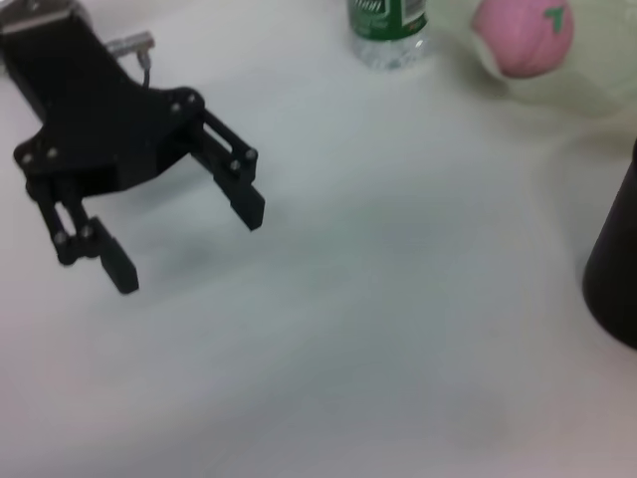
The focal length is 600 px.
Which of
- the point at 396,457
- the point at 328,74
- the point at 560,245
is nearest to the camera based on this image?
the point at 396,457

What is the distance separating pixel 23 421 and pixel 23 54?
0.198 m

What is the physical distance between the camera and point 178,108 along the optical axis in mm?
293

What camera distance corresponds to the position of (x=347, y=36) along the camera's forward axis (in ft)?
1.614

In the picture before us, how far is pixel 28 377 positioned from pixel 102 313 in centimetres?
5.3

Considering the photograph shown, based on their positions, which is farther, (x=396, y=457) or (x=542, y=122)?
(x=542, y=122)

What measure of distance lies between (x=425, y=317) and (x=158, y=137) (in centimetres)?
17.3

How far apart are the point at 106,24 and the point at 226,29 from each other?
0.378 ft

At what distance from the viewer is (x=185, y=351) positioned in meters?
0.348

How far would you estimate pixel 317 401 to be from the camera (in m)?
0.322

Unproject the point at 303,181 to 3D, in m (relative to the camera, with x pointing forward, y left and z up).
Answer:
(0.410, 0.015, 0.040)

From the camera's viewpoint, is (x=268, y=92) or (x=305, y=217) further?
(x=268, y=92)

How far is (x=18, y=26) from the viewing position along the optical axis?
12.77 inches

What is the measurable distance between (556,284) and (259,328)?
0.171m

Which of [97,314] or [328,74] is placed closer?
[97,314]

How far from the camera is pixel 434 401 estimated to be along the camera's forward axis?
31.3 centimetres

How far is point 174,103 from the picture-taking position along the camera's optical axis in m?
0.294

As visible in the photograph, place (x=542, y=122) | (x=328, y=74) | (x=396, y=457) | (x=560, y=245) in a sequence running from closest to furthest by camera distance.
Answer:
(x=396, y=457), (x=560, y=245), (x=542, y=122), (x=328, y=74)

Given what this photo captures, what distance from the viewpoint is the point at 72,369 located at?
1.151ft

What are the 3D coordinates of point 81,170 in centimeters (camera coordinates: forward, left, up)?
(27.3, 10.9, 3.1)

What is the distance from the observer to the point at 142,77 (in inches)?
19.45

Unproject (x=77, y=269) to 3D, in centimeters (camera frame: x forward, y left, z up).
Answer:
(39.2, 16.0, -1.9)

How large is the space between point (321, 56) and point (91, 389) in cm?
29.9
